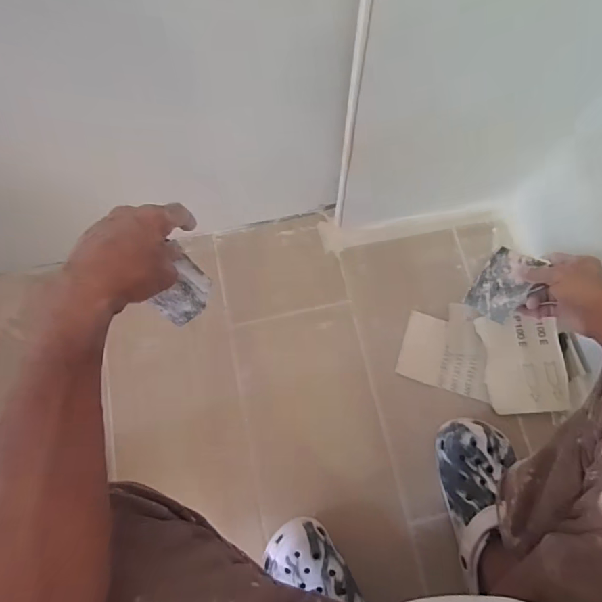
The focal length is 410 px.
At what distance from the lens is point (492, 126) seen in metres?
0.663

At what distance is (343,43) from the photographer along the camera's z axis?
0.667m

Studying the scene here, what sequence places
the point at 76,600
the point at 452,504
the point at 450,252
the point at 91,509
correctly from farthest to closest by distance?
the point at 450,252 > the point at 452,504 > the point at 91,509 > the point at 76,600

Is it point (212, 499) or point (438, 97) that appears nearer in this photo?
point (212, 499)

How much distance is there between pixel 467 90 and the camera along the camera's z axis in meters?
0.657

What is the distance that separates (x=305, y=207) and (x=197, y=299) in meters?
0.353

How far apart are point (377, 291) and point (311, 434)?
269mm

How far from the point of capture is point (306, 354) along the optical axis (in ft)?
2.271

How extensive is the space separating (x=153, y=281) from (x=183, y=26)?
17.77 inches

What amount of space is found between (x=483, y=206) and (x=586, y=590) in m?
0.571

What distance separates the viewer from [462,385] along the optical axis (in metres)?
0.633

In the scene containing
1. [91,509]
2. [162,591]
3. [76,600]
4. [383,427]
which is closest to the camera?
[76,600]

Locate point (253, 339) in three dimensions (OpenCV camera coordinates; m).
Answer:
(-0.079, 0.065, 0.679)

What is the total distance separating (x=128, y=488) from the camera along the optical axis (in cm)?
31.7

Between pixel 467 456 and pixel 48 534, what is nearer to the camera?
pixel 48 534

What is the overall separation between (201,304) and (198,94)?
0.367 meters

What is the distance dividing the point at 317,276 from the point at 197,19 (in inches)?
16.85

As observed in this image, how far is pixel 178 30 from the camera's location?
588 mm

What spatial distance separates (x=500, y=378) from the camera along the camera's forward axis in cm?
62.0

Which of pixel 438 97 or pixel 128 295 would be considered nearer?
pixel 128 295

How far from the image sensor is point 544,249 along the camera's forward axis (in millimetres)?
650

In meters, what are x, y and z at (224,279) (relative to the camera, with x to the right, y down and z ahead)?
(-0.130, -0.036, 0.694)

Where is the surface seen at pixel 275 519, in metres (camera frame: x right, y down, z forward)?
(-0.037, 0.319, 0.596)
